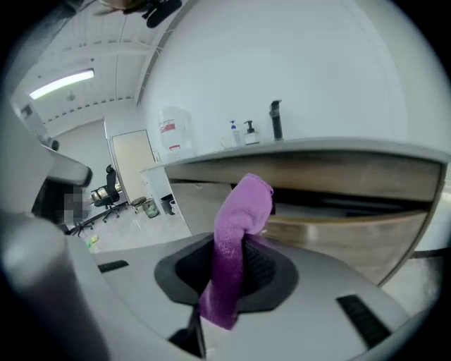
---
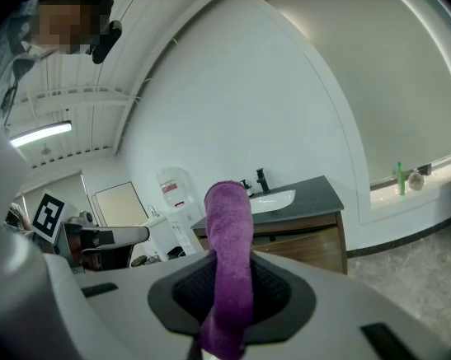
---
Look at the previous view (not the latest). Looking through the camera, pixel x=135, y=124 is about 2.06 metres away.
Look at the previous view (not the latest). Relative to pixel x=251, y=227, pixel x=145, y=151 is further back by 2.18 metres.
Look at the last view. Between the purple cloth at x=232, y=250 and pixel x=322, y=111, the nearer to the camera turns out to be the purple cloth at x=232, y=250.
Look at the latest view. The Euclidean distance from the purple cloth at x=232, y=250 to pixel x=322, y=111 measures 0.93 metres.
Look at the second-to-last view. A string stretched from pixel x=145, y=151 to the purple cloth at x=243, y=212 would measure 3.10 metres.
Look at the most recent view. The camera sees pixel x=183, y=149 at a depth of 1.34 metres.
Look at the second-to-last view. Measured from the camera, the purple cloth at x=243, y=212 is 0.09 metres away.
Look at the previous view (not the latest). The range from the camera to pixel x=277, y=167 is 0.15 metres.
